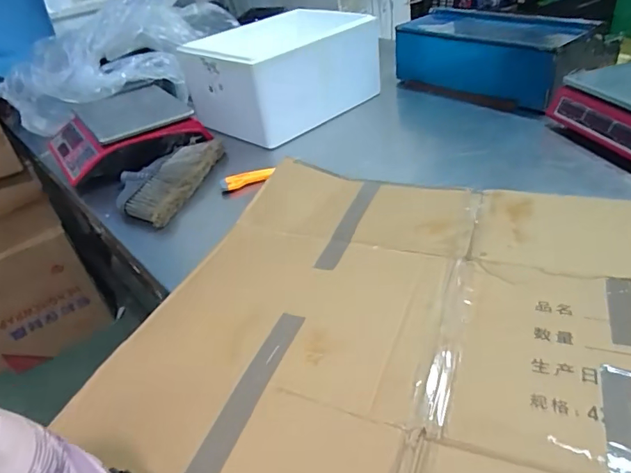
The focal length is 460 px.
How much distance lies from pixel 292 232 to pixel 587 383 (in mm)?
491

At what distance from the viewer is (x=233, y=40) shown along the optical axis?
1370 millimetres

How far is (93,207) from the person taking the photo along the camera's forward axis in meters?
1.04

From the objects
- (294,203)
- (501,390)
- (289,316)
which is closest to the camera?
(501,390)

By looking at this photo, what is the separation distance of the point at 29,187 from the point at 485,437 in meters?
1.47

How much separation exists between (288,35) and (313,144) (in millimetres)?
360

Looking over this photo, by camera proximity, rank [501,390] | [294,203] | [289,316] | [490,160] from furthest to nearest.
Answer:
[490,160] > [294,203] > [289,316] > [501,390]

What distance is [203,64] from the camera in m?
1.13

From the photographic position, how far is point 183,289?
0.73 m

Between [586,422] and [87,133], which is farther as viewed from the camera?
[87,133]

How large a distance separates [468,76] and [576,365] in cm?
98.4

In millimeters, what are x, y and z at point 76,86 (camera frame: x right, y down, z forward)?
(-609, -387, 1240)

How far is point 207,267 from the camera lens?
2.500 ft

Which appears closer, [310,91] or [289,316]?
[289,316]

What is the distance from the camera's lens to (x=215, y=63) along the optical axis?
3.573 ft

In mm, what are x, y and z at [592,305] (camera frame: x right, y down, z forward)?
(370, 92, 591)

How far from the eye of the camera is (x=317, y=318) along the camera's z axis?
0.64m

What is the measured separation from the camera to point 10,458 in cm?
31.2

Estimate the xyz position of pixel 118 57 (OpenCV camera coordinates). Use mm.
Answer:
(-541, -496, 1324)

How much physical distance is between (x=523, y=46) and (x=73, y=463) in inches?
46.68

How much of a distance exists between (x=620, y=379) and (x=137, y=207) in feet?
2.76

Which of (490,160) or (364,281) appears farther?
(490,160)

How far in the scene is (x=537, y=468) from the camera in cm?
44.9
